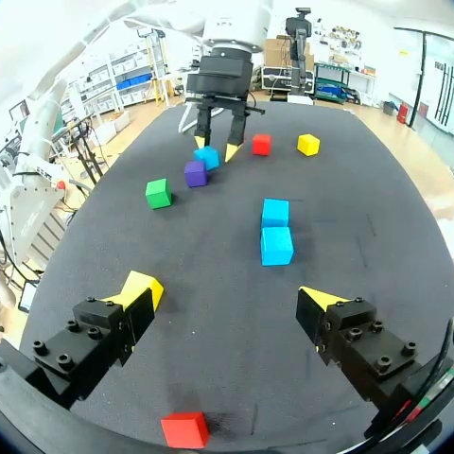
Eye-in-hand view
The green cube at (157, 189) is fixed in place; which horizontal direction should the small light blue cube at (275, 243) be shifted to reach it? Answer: Left.
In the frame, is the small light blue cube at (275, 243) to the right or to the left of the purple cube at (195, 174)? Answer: Right.
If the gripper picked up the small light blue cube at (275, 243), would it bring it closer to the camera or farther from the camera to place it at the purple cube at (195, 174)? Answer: Farther.
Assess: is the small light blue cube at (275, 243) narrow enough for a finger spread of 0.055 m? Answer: Yep.
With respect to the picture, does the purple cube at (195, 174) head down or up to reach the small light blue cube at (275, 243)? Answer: Down.
